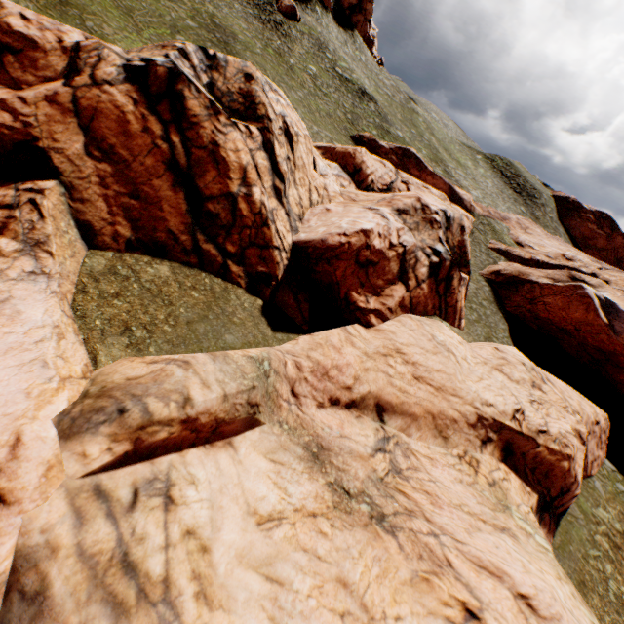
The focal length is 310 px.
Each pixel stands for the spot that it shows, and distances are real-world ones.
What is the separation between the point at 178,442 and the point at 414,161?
3849 cm

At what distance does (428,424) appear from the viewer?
1441 centimetres

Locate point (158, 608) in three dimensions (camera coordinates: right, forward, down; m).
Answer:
(-3.18, 6.45, 6.14)

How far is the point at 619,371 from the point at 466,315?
583 inches

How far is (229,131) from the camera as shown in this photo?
49.8 ft

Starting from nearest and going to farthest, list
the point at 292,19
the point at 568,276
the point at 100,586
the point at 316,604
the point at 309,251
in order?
the point at 100,586 < the point at 316,604 < the point at 309,251 < the point at 568,276 < the point at 292,19

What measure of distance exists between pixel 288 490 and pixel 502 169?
234 feet

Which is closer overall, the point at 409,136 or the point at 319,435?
the point at 319,435

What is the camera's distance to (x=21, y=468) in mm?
6840

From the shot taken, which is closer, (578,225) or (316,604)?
(316,604)

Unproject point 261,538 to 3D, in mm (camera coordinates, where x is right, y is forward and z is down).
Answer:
(-1349, 8383, 6091)

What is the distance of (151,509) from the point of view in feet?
25.6

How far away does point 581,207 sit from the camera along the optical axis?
60781 mm

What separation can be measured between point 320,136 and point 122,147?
23.4m

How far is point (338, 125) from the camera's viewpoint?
37688 mm

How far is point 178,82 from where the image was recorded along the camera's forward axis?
14023 mm

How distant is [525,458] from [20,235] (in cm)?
2290

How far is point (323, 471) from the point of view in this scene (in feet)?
35.3

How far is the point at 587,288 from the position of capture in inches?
1013

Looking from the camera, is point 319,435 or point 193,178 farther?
point 193,178

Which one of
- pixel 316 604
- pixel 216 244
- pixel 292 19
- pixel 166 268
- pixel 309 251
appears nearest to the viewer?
pixel 316 604

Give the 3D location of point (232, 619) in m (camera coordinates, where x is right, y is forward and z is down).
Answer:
(-1.75, 6.86, 6.76)

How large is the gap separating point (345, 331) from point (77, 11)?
29.3 metres
